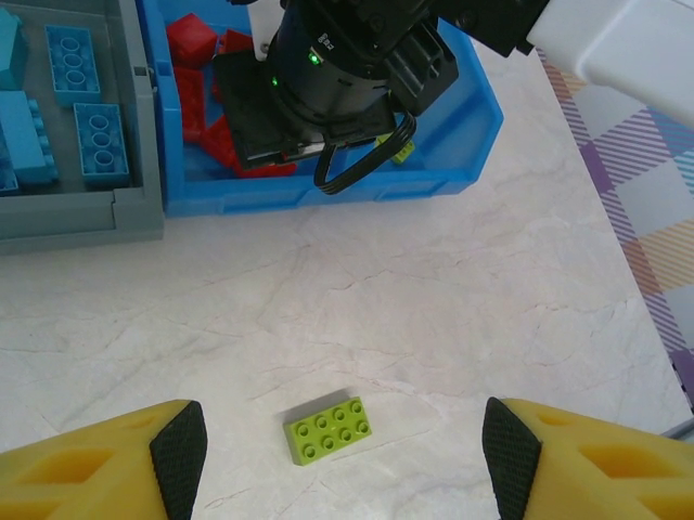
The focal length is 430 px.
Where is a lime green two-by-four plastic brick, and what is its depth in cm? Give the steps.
Pixel: (328, 430)
Endpoints: (289, 447), (365, 417)
Size in the image = sqrt((365 - 289)^2 + (447 - 417)^2) = 82 px
Physical size: about 6.4 cm
Distance = focal length * physical size / size in the image = 430 * 6.4 / 82 = 33.6 cm
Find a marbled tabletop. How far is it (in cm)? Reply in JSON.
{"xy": [455, 314], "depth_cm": 44.2}
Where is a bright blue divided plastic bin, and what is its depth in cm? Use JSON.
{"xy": [272, 199], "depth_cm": 35.2}
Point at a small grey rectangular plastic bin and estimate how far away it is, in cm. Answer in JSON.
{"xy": [76, 222], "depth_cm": 27.5}
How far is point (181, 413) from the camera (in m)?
0.081
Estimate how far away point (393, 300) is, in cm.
41.6
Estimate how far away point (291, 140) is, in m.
0.253
